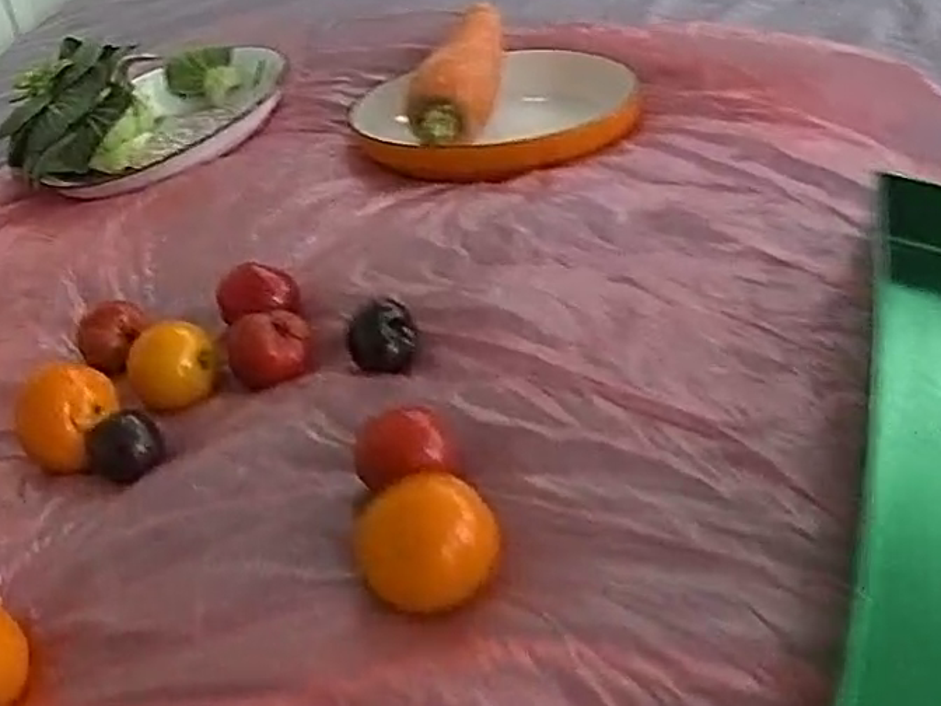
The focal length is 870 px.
### Passing an item from the spot of the separate red apple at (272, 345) to the spot of the orange at (427, 541), which image direction does it move: right or left?
right

### If the image were rotated 90 degrees clockwise, would the separate red apple be above or below the orange at (427, 541)?
above

